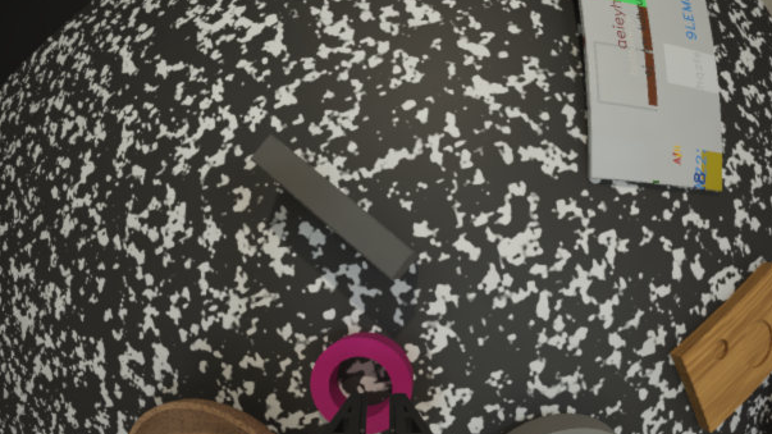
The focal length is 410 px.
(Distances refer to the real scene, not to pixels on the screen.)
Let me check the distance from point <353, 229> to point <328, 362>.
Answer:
7.0 cm
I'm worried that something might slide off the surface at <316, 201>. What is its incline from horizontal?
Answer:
0°
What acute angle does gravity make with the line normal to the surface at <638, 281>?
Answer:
0°
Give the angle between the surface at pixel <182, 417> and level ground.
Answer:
45°
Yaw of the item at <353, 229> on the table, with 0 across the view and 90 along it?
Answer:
40°
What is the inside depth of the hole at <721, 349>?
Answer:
0.4 cm
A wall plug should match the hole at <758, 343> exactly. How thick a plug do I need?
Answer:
3.0 cm
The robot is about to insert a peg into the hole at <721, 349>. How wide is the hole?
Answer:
1.2 cm
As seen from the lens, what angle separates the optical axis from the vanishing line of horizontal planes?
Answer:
80°
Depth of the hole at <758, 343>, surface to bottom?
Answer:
0.3 cm
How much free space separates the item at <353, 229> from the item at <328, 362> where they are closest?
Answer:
3.1 cm
